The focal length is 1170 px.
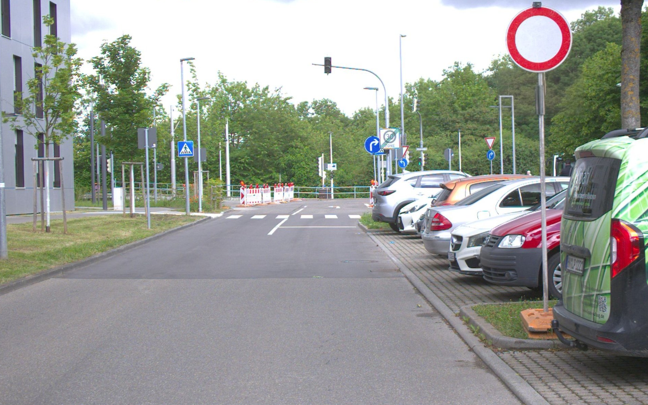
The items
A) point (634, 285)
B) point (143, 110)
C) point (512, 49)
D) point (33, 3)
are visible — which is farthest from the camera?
point (33, 3)

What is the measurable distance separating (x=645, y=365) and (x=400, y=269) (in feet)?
40.3

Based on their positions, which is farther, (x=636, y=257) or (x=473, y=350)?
(x=473, y=350)

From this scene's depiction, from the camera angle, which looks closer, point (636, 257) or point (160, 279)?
point (636, 257)

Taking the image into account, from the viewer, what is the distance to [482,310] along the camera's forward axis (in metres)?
12.8

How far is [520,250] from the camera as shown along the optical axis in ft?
44.5

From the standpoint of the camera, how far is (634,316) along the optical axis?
794cm

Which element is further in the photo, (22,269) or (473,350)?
(22,269)

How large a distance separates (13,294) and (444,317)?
5870mm

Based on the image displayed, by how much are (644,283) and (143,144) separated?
33.6 meters

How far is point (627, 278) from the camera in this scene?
313 inches

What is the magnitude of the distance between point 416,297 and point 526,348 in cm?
557

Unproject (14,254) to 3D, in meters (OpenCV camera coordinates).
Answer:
(-5.06, 0.84, 19.09)

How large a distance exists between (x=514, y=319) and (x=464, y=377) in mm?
2542

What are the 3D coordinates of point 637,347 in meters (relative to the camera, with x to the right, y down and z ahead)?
(2.11, 0.97, 7.87)

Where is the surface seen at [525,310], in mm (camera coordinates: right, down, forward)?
(2148, 1151, 12497)

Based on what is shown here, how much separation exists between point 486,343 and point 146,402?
3869 mm

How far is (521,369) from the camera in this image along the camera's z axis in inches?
374

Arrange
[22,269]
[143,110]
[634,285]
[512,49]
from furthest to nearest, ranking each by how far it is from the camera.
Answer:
[143,110], [22,269], [512,49], [634,285]

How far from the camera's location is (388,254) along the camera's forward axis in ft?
78.1

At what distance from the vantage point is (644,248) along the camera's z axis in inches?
311

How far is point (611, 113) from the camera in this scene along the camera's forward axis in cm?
3876

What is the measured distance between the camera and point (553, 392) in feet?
27.5
